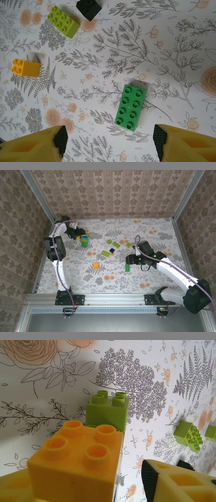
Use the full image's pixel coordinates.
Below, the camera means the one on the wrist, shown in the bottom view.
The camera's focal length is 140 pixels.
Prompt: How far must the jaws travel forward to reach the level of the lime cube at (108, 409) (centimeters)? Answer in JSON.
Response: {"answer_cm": 2.2}

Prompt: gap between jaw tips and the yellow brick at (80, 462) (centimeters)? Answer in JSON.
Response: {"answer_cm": 4.5}

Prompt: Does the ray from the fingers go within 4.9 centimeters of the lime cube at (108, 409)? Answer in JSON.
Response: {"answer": true}

